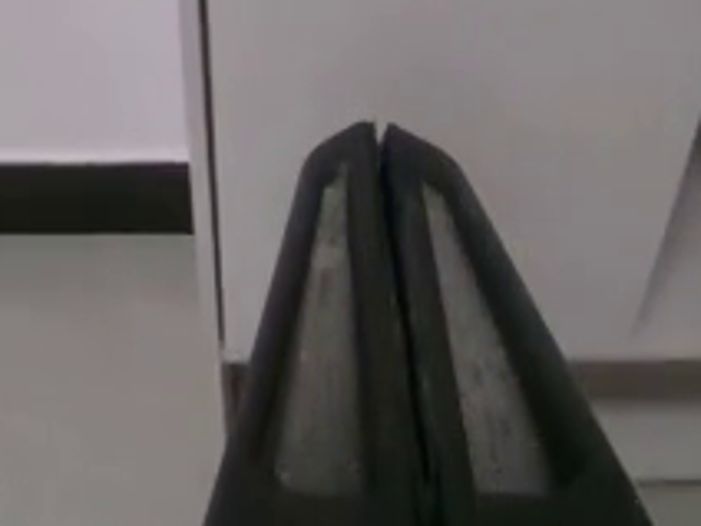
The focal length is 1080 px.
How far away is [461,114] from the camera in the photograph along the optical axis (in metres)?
0.465

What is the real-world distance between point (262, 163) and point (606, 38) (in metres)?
0.153

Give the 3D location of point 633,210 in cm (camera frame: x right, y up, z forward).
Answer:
(13.2, 2.5, 51.9)

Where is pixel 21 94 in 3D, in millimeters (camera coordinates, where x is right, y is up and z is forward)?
(-227, 116, 732)

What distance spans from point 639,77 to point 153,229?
43.8 cm

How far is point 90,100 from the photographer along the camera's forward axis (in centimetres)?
74.0

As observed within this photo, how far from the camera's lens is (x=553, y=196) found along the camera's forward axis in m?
0.507

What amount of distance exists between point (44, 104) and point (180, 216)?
0.129 metres

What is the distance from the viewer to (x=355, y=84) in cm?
44.8

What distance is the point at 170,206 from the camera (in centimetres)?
79.2

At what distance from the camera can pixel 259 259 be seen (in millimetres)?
509

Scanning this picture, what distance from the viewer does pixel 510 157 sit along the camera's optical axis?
19.11 inches

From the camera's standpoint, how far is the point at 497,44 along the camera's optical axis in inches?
17.43

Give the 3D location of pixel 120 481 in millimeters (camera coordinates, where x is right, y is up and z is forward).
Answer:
(-141, -133, 662)

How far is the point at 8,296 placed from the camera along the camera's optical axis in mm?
761
